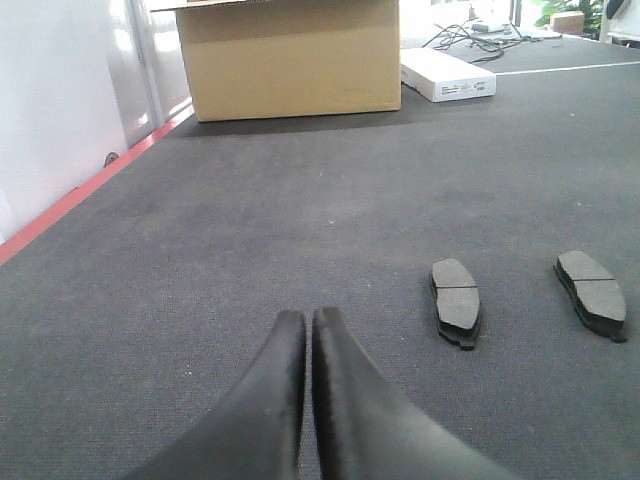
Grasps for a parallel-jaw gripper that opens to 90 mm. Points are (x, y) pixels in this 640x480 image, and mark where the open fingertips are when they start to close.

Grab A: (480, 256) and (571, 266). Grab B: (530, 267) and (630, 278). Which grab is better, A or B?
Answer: B

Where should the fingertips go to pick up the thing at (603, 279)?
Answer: [[554, 291], [629, 292]]

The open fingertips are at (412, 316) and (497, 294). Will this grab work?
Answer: Yes

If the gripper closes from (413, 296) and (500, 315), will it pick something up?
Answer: Yes

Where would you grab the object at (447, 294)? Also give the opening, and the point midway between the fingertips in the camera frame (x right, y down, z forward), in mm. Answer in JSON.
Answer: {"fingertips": [[421, 300], [490, 300]], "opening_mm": 56, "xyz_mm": [125, 68, 418]}

